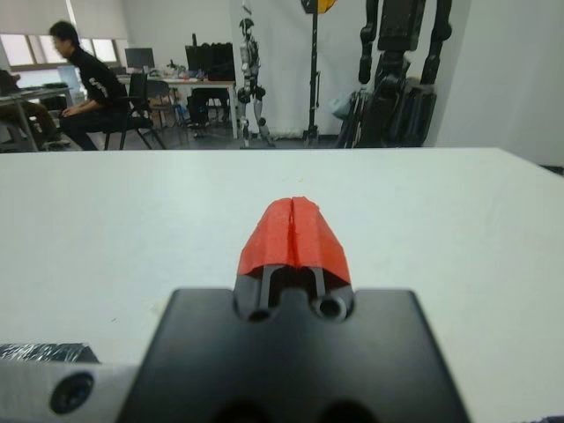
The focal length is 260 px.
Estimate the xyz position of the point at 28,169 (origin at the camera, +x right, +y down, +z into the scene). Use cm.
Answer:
(-52.6, -11.8, 51.6)

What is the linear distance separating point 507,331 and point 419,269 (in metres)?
0.083

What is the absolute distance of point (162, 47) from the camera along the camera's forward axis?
3.485 m

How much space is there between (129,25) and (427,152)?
177.21 inches

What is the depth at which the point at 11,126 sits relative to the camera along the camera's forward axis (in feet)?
7.194

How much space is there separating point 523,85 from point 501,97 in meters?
0.148

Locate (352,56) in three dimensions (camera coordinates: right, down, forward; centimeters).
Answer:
(64.2, -176.2, 269.4)

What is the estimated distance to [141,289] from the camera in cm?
23.9

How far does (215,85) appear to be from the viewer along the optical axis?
9.044 ft

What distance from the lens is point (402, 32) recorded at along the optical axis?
1476 mm

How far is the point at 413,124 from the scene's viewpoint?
7.386 ft

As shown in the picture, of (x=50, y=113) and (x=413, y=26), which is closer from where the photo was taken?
(x=413, y=26)

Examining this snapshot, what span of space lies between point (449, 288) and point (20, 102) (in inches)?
125.70

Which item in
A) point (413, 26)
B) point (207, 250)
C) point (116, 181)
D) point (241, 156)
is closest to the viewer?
point (207, 250)

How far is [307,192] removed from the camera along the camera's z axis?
421mm

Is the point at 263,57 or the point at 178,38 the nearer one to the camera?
the point at 263,57

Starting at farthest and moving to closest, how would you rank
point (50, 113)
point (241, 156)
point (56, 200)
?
point (50, 113) → point (241, 156) → point (56, 200)

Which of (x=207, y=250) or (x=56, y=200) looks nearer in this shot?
(x=207, y=250)

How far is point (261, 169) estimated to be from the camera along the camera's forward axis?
1.681ft

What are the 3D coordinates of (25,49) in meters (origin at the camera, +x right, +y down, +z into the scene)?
(-3.007, -2.030, 2.826)

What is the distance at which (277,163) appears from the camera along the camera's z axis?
546mm

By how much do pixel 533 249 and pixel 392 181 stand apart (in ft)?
0.721

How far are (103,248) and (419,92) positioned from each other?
2.562 m
